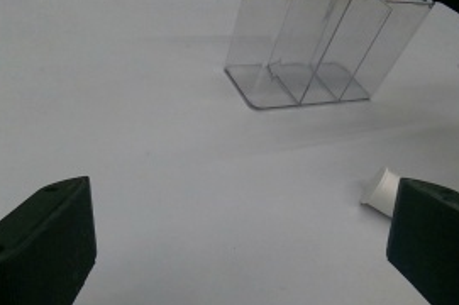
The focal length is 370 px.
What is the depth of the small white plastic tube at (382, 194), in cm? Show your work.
True size ≈ 2.4 cm
Endpoints: (376, 207), (393, 173)
Apparent size = √((393 − 376)² + (207 − 173)²) = 38 px
Distance from the camera = focal length × true size / apparent size = 370 × 2.4 / 38 = 23.4 cm
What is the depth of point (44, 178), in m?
0.198
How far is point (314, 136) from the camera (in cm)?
27.7
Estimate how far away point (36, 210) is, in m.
0.078
